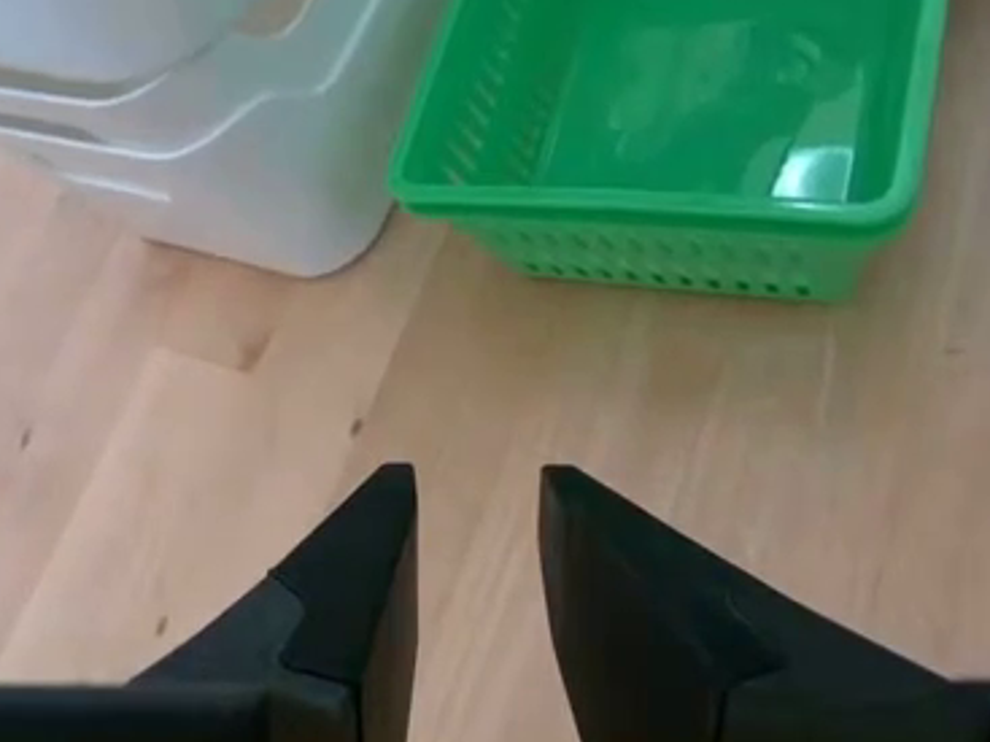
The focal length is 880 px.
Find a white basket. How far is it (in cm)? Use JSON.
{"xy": [271, 66], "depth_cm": 23.6}
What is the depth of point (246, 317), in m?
0.311
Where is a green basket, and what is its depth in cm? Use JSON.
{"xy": [667, 136], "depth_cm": 26.6}
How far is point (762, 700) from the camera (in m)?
0.055
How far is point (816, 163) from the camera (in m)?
0.243
